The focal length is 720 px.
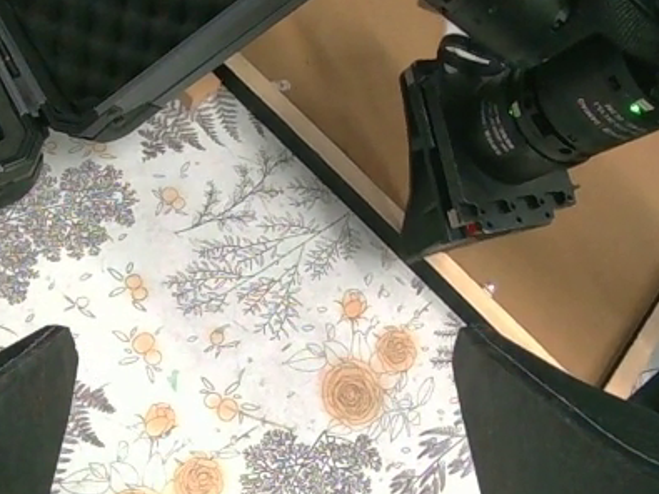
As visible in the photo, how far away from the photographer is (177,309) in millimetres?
416

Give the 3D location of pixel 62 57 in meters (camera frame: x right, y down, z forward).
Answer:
(-0.146, -0.104, 0.382)

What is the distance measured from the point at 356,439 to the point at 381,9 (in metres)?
0.31

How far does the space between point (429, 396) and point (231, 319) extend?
0.437 feet

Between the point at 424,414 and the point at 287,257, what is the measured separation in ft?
0.42

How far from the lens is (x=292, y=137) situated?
475mm

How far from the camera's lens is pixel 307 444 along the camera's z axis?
415 millimetres

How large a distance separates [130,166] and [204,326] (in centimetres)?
11.0

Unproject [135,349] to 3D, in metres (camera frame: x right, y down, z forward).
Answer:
(-0.110, 0.058, 0.399)

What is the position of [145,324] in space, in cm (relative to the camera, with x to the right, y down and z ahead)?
(-10.6, 4.5, 40.6)

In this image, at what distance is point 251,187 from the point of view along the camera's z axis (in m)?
0.46

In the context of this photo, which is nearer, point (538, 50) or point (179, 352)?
point (538, 50)

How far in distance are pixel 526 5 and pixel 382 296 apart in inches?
8.96

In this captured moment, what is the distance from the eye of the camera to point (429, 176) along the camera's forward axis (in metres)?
0.40

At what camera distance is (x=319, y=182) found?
47.9 centimetres

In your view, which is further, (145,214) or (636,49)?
(145,214)

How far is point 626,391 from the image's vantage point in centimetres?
48.3

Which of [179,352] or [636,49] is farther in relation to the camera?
[179,352]

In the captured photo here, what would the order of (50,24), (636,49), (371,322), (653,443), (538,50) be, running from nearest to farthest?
(653,443), (636,49), (538,50), (50,24), (371,322)

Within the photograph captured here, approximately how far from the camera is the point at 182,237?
1.418 feet

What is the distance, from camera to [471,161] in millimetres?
376

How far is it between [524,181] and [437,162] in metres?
0.04

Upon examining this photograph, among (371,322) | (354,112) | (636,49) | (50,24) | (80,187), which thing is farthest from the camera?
(354,112)
